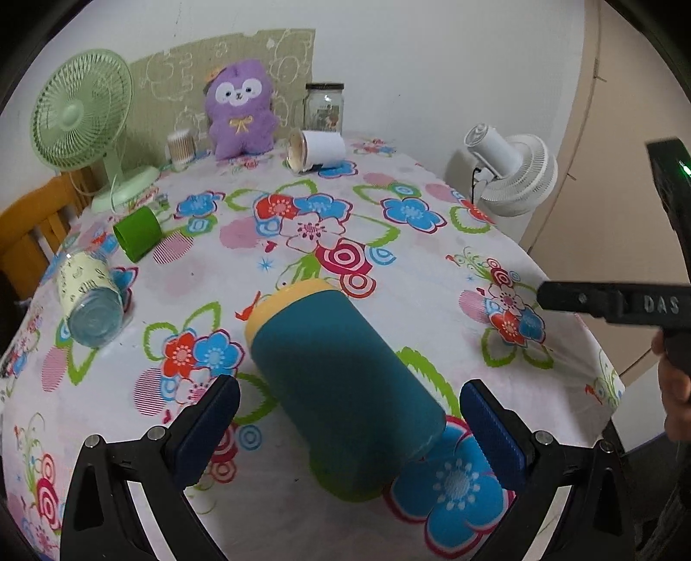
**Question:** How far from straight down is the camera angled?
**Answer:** Approximately 45 degrees

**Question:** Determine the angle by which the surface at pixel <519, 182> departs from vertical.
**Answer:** Approximately 26 degrees

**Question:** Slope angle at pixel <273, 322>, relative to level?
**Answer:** Approximately 25 degrees

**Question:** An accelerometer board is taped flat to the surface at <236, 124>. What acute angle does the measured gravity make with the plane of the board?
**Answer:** Approximately 16 degrees

